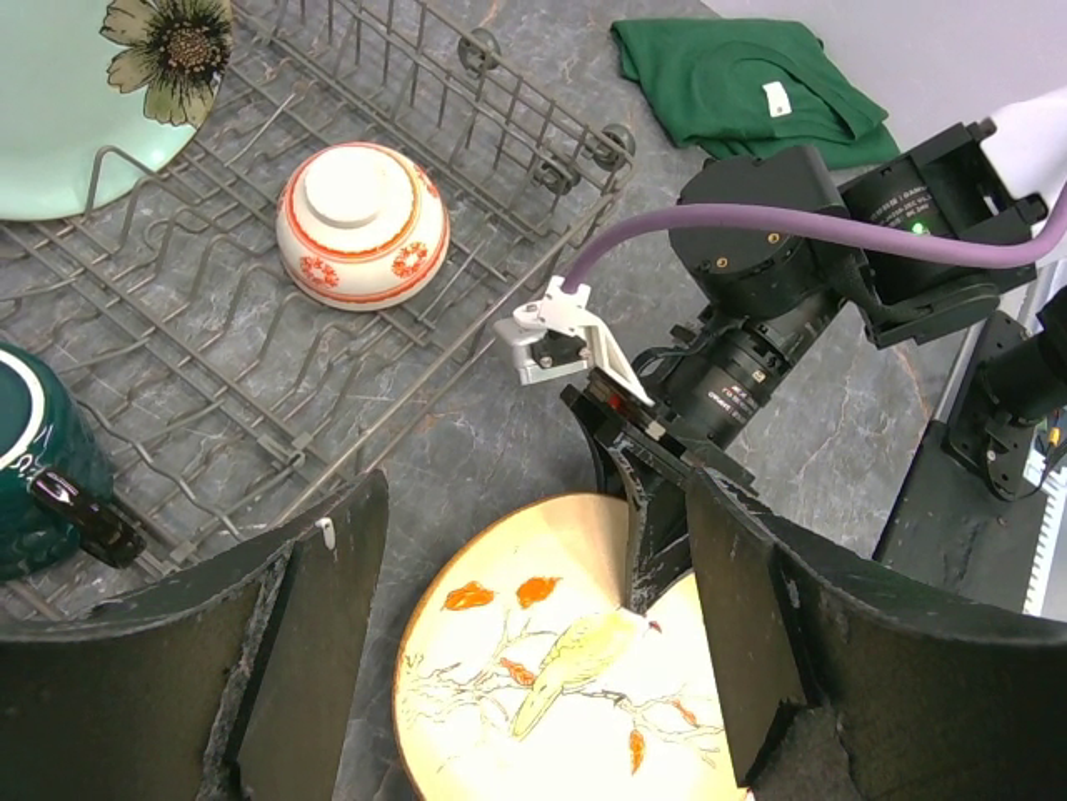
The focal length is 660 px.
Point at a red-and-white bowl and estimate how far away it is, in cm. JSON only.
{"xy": [360, 229], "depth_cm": 39.1}
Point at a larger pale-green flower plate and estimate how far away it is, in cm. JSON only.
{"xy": [97, 74], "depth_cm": 37.2}
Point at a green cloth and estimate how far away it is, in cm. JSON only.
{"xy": [702, 70], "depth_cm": 64.3}
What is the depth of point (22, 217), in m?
0.379
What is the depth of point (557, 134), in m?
0.578
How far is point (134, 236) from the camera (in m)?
0.417
